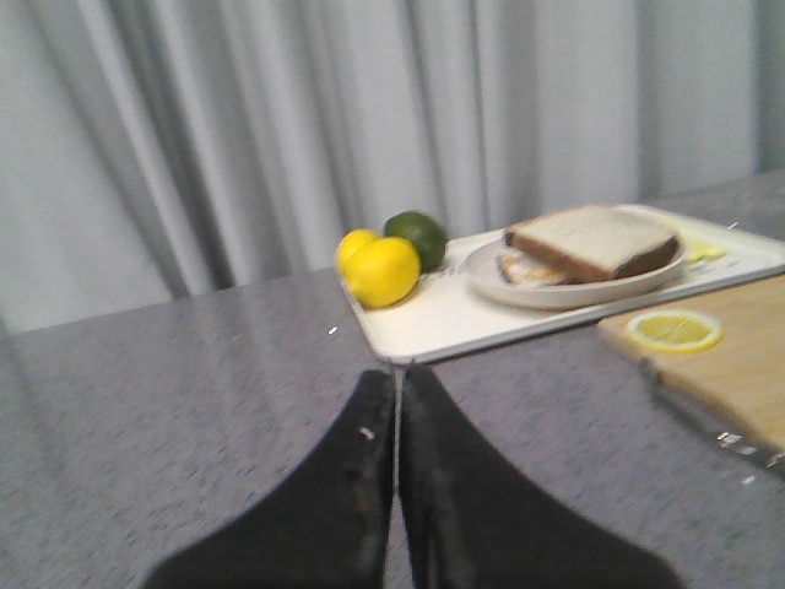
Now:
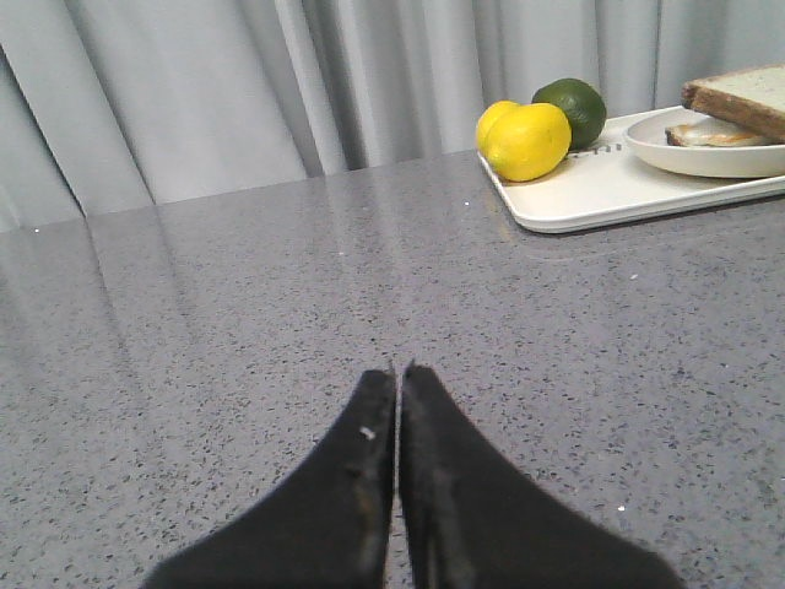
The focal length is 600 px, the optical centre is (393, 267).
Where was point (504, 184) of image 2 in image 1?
[366, 310]
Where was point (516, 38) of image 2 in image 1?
[368, 168]
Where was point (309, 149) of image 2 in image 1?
[174, 270]
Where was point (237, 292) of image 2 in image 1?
[108, 447]
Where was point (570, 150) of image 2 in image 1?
[421, 273]
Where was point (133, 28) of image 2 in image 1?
out of view
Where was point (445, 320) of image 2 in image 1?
hidden
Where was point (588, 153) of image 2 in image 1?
[436, 276]
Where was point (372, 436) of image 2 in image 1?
on the gripper
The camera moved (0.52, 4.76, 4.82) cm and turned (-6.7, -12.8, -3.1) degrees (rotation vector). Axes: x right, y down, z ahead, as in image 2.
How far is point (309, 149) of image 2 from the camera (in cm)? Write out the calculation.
Match in image 1: (174, 270)
Lens distortion: small
Corrected for the turn = (174, 270) rotated by (6.7, 12.8, 3.1) degrees = (318, 193)
Parallax in y = 193 − 149 = 44 px
Pixels from centre = 193 − 267 = -74 px
Depth = (focal length × move down − pixels from centre × move ahead) ÷ parallax = (600 × 4.76 − (-74) × 4.82) ÷ 44 = (2856 − (-356.68)) ÷ 44 = 3212.68 ÷ 44 = 73.0 cm
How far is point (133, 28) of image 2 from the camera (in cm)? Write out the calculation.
Match in image 1: out of view, so can't triangulate
Depth ≈ 66.0 cm
